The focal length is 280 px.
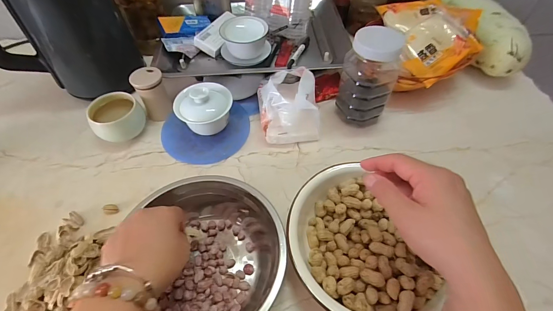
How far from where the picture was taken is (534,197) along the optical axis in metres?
0.417

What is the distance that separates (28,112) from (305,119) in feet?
1.744

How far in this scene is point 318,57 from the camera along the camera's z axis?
22.82 inches

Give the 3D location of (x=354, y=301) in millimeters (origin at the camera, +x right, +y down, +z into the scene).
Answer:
(79, 149, 286)

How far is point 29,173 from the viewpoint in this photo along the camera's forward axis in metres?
0.447

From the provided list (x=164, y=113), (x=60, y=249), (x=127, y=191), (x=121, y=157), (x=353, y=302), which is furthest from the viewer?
(x=164, y=113)

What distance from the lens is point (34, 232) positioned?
385 millimetres

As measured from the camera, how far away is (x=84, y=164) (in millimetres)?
462

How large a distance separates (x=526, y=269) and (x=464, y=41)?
38.3 centimetres

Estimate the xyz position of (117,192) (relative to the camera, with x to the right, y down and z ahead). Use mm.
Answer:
(-241, 57, 426)

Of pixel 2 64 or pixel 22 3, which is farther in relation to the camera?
pixel 2 64

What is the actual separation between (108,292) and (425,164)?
0.897 ft

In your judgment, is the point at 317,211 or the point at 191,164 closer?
the point at 317,211

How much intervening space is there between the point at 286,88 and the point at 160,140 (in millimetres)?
246

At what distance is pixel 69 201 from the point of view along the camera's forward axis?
1.363 feet

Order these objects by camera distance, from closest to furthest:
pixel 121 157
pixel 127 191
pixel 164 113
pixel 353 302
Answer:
1. pixel 353 302
2. pixel 127 191
3. pixel 121 157
4. pixel 164 113

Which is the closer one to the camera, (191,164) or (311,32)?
(191,164)

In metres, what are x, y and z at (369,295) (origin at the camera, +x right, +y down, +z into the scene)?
(0.097, 0.145, 0.291)

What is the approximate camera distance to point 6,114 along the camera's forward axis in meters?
0.536

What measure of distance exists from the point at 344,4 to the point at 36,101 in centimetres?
70.0

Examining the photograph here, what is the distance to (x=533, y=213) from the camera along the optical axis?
39.7cm

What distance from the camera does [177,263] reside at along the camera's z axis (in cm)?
27.4

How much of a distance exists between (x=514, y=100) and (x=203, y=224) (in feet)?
2.111
